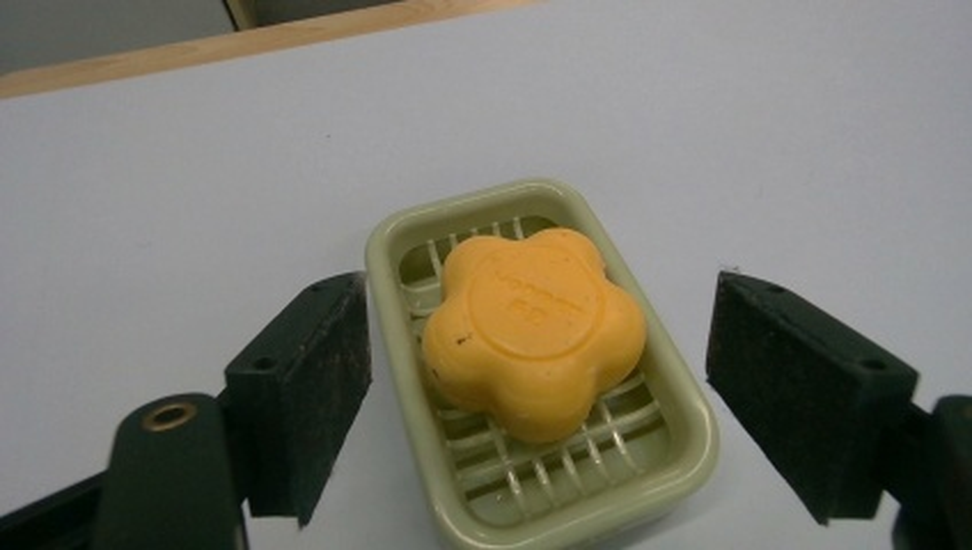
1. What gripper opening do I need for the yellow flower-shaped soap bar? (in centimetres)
5.9 cm.
